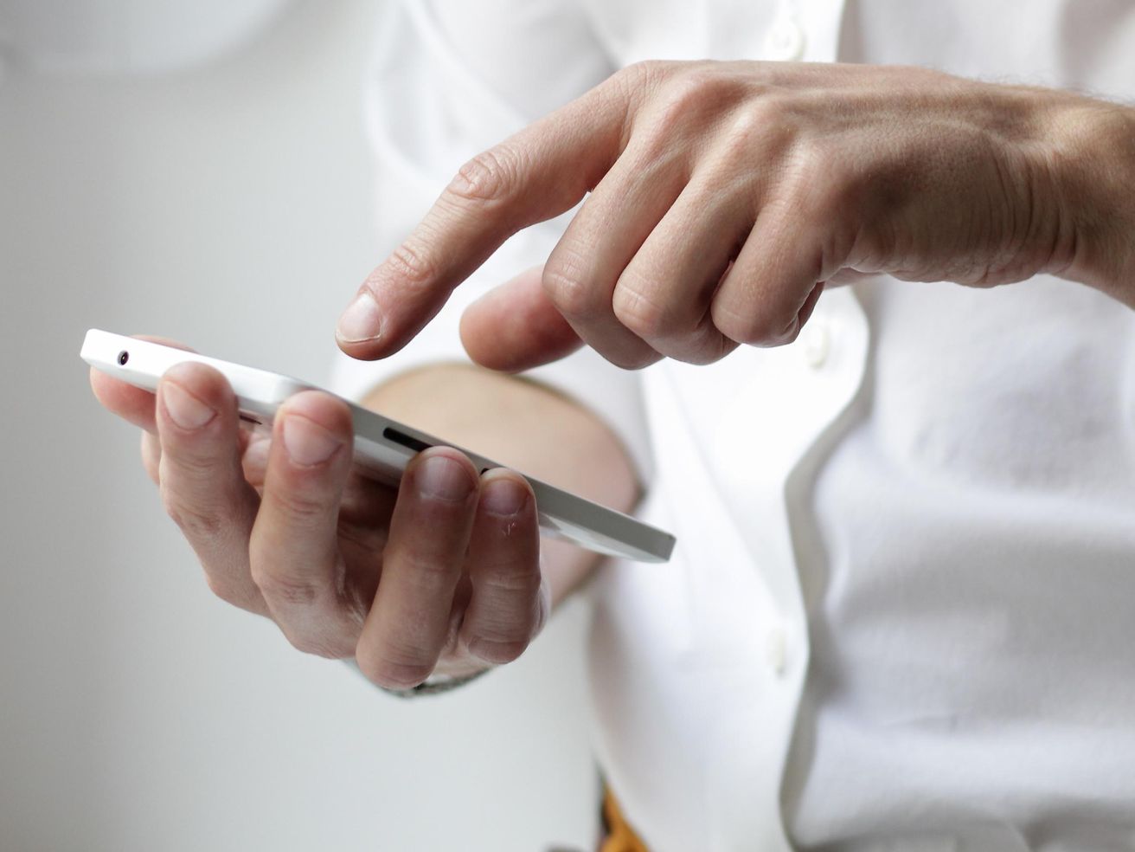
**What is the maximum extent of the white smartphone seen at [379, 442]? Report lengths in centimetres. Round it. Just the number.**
14

